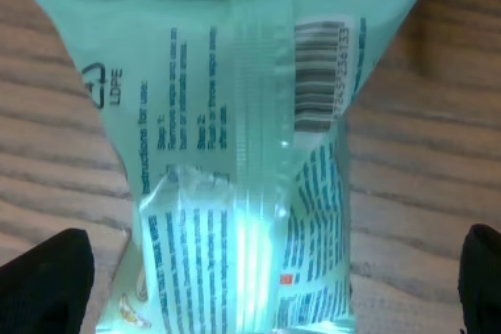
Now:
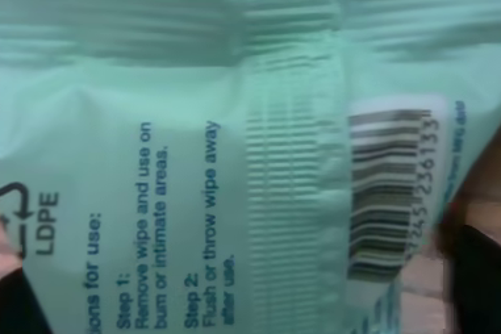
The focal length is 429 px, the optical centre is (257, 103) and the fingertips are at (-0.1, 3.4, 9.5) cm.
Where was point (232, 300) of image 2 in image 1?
[225, 132]
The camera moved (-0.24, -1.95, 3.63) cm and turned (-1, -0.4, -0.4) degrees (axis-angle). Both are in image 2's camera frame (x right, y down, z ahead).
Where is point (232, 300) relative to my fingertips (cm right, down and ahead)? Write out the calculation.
In image 1: (225, 132)
Lens distortion: small
Without the rotation = (225, 132) rotated by (1, 0.4, 0.4) degrees = (228, 124)
Disparity in y = 124 - 300 = -176 px
Pixels from centre = 124 - 103 = 21 px
Depth = (focal length * move down - pixels from centre * move ahead) / disparity = (429 * (-1.95) - 21 * 3.63) / (-176) = (-836.55 - 76.23) / (-176) = -912.78 / (-176) = 5.2 cm
Right of the camera = (x - centre x) * depth / focal length = (232 - 257) * 5.2 / 429 = -0.3 cm
Down from the camera = (y - centre y) * depth / focal length = (300 - 103) * 5.2 / 429 = 2.4 cm
From the fingertips = (right, down, depth) - fingertips = (-0.3, 2.4, 5.2) - (-0.1, 3.4, 9.5) = (-0.2, -1.0, -4.3) cm
Would the fingertips close on that exact spot? no
